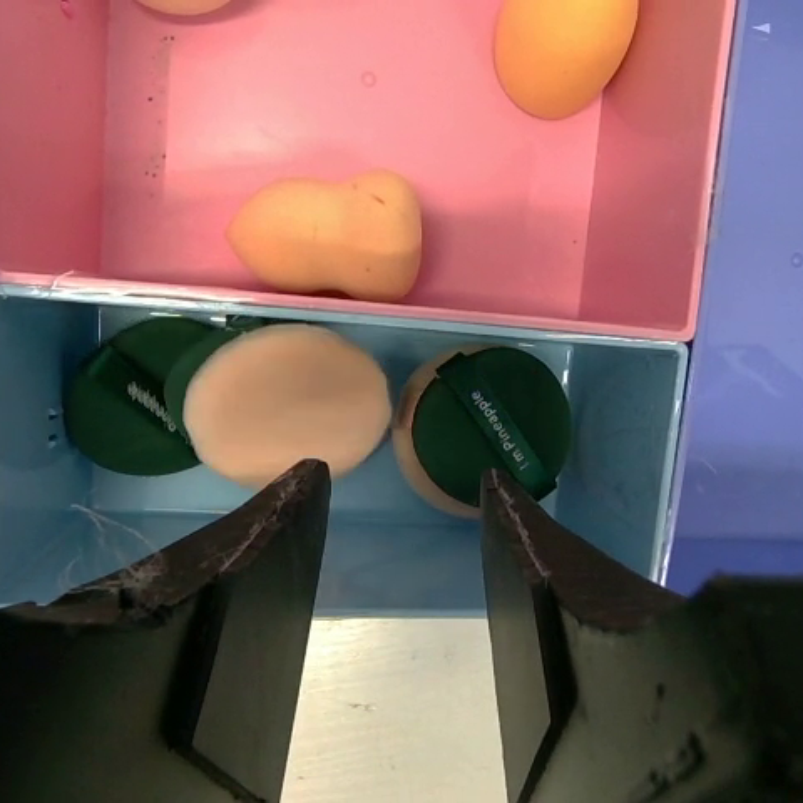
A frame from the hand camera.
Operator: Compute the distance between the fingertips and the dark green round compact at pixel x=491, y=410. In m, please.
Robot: Something like 0.062 metres.
